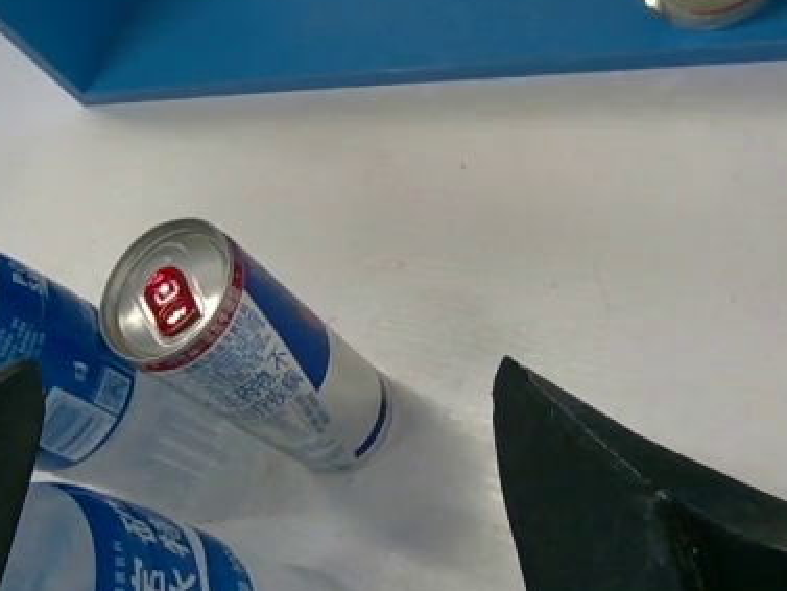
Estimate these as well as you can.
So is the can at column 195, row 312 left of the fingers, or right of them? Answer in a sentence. The can at column 195, row 312 is positioned to the gripper's left.
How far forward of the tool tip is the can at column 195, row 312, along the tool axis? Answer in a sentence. Along where the gripper points, the separation between its tips and the can at column 195, row 312 is 7.4 centimetres.
